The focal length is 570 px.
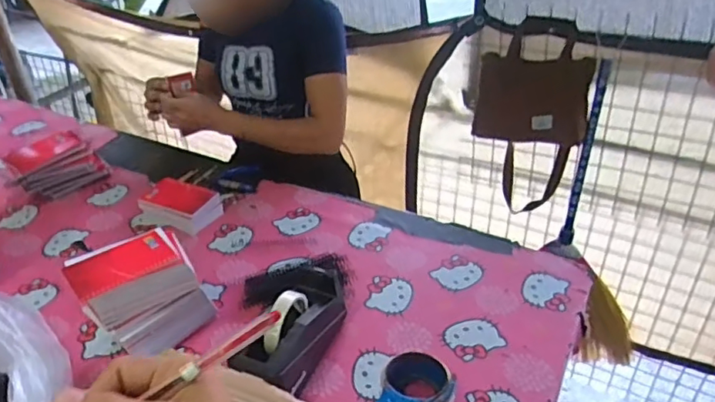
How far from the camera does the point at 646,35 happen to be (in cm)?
135.6

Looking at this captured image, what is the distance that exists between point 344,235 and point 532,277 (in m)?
0.351

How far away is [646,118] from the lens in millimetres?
1432

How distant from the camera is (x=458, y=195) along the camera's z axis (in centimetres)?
188.4

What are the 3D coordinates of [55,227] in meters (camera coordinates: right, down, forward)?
(-0.612, 0.054, 1.146)

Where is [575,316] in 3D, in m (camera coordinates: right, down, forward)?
(0.346, 0.183, 0.897)

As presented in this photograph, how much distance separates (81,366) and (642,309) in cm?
161.6

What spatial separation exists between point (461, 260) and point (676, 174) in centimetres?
83.1

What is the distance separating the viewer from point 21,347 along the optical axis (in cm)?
68.6

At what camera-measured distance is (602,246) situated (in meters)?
1.696

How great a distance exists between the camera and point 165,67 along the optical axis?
240.4 cm

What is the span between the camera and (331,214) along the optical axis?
114.9cm

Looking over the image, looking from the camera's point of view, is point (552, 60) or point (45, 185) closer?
point (45, 185)

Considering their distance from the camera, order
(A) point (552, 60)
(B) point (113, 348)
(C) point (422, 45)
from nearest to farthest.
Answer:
1. (B) point (113, 348)
2. (A) point (552, 60)
3. (C) point (422, 45)

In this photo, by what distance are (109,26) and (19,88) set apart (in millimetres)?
445

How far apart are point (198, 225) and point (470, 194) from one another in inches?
39.97

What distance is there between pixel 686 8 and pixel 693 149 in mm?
347

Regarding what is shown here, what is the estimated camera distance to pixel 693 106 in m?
1.352

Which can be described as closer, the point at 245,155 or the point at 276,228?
the point at 276,228

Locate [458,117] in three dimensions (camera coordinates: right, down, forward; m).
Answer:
(0.305, -0.252, 1.703)

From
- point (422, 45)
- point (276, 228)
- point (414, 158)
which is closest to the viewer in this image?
point (276, 228)

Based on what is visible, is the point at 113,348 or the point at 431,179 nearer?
the point at 113,348

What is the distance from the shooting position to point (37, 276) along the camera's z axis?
1.022 metres
